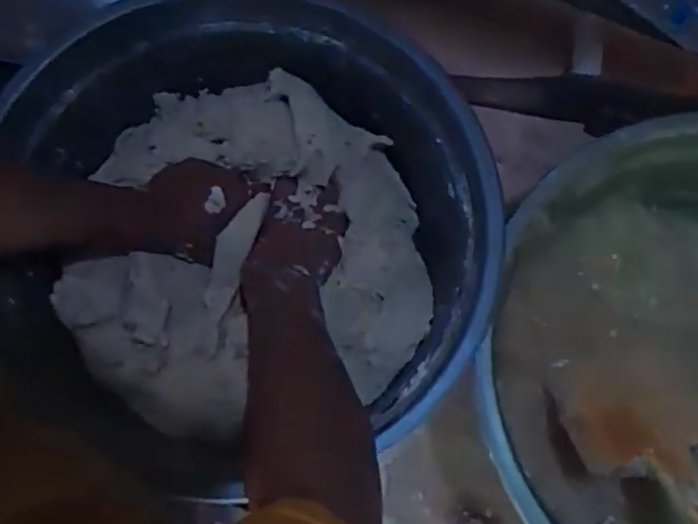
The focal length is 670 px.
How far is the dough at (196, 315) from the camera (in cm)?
61.8
